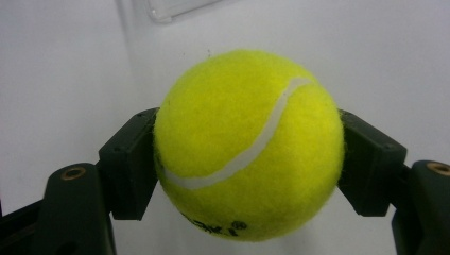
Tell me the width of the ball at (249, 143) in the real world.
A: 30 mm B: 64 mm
B
